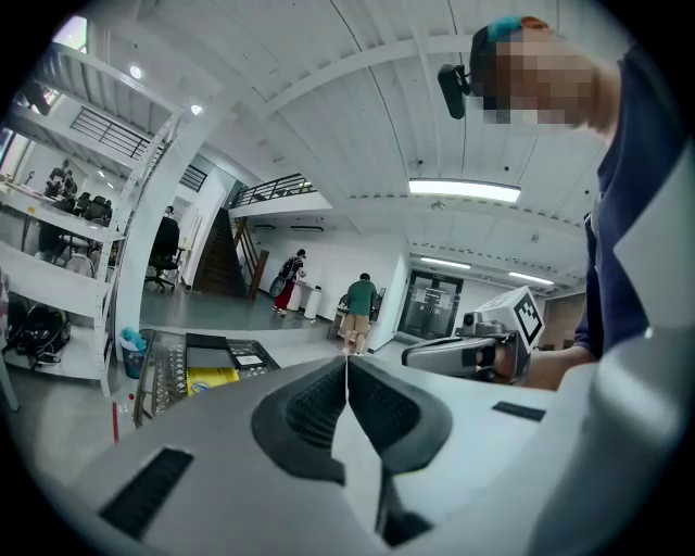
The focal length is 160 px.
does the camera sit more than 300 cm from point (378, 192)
Nope

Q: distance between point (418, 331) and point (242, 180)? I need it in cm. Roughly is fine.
Approximately 996 cm

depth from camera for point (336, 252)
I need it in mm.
Approximately 4337 mm

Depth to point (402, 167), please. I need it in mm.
Approximately 1859 mm

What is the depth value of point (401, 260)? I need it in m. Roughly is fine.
Approximately 3.83 m

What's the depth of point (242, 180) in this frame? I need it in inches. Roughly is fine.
Approximately 250 in

